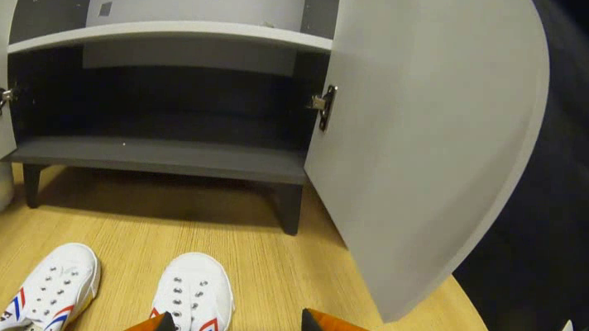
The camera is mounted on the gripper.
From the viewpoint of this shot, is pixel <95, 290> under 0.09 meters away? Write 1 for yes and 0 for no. 0
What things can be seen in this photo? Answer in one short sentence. An open, empty cabinet with dark legs, a pair of white sneakers, a wood-look floor, and orange-and-black gripper tips are in view.
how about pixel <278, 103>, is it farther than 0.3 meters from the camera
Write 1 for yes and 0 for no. 1
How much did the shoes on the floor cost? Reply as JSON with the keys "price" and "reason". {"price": null, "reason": "The photo doesn't show what the shoes cost, so I can't tell."}
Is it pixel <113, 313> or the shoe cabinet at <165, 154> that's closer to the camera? pixel <113, 313>
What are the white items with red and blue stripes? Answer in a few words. A pair of sneakers
